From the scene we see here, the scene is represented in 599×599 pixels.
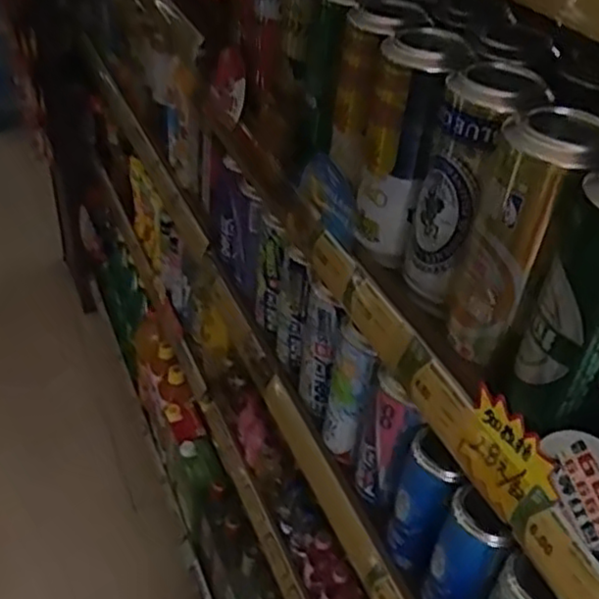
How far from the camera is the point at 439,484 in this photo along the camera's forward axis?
55.7cm

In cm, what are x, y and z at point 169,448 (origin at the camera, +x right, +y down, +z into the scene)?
(-25.6, 29.3, 138.6)

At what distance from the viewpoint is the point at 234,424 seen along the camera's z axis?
42.73 inches

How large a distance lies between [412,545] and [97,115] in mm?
1295

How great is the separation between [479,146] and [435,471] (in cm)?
25.5

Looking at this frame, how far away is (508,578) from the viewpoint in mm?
494

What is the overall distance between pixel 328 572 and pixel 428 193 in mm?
554

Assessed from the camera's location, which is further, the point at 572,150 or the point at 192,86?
the point at 192,86

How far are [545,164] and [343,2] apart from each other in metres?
0.245

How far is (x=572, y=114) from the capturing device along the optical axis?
1.300 feet

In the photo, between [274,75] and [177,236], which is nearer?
[274,75]

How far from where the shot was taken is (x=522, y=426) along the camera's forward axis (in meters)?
0.420

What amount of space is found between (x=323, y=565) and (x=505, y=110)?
625 mm

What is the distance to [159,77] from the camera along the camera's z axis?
110.4 cm

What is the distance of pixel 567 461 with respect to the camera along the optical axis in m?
0.392

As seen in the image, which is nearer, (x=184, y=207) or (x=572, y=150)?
(x=572, y=150)

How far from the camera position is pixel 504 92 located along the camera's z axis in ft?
1.423

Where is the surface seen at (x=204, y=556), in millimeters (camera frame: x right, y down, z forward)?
(-172, 465, 1280)

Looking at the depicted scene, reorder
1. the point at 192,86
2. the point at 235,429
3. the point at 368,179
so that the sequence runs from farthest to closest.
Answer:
the point at 235,429, the point at 192,86, the point at 368,179

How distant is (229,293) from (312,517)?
0.308m

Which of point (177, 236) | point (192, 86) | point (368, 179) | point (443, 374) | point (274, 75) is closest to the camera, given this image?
point (443, 374)

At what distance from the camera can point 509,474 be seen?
43.0cm

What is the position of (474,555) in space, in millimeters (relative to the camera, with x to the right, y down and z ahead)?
(127, 186, 526)
